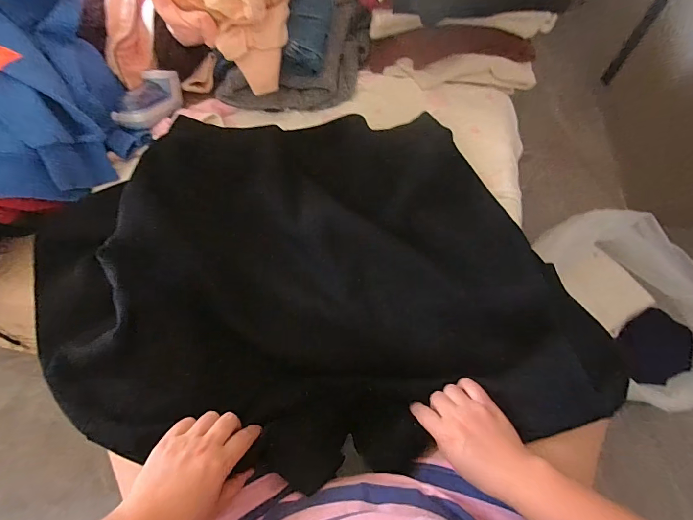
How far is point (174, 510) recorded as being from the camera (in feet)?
1.017

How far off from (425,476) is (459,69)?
59.4cm

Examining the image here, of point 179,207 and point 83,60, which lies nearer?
point 179,207

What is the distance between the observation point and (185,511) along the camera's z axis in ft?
1.036

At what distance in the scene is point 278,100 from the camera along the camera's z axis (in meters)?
0.603

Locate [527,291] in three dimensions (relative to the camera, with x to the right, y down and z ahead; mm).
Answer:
(226, 39, 457)

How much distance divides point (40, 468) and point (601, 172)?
1.579 meters

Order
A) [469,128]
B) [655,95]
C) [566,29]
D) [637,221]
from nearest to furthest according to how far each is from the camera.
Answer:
[469,128] → [637,221] → [655,95] → [566,29]

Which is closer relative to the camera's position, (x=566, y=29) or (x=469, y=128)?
(x=469, y=128)

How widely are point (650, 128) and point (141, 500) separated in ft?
4.855

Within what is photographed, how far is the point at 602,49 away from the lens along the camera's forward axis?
1.157 meters

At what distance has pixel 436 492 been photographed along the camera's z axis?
381 mm

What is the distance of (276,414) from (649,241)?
723 mm

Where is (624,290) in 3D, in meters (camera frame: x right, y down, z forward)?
(0.545, 0.059, 0.717)

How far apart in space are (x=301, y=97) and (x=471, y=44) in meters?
0.278

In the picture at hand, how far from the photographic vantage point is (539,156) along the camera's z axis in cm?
126.9

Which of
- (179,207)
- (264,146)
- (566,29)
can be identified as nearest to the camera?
(179,207)

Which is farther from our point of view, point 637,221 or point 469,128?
point 637,221

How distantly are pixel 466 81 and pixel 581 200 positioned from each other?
800 mm

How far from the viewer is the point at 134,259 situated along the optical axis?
1.357ft

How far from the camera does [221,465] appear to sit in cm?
34.2

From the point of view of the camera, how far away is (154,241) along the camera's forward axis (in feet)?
1.402

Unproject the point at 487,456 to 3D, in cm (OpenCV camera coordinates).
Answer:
(13.9, 19.3, 36.1)
